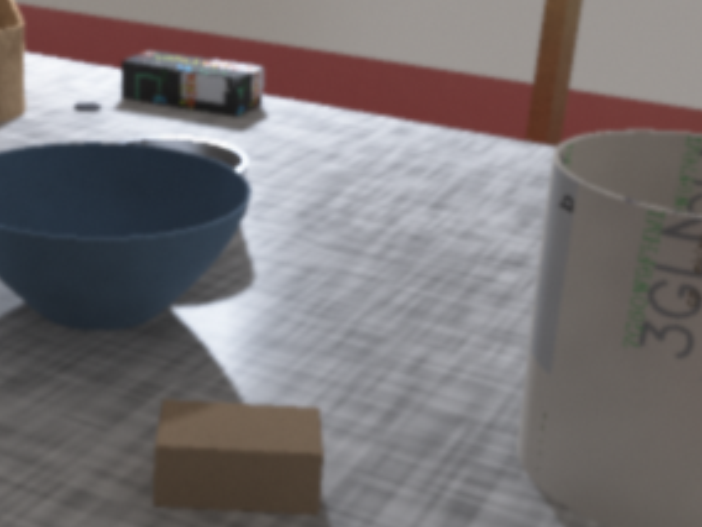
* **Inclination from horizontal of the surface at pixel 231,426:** 0 degrees
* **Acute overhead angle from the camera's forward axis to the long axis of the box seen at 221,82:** 72 degrees
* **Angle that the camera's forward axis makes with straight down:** 69 degrees
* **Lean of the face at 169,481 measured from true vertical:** 0 degrees
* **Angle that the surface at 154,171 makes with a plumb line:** 23 degrees
